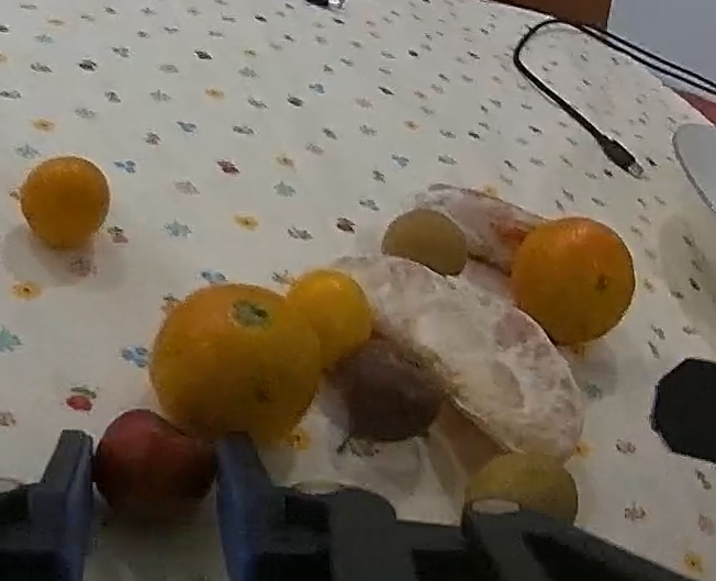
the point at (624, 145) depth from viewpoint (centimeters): 45.6
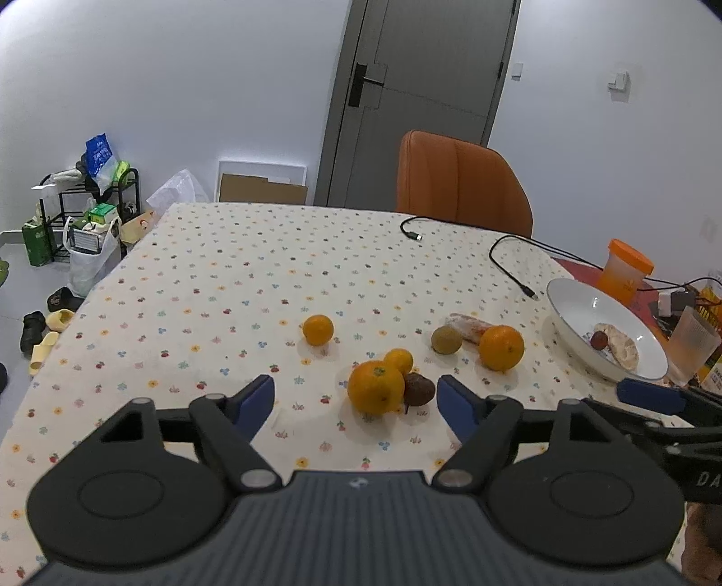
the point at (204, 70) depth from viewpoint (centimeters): 122.3
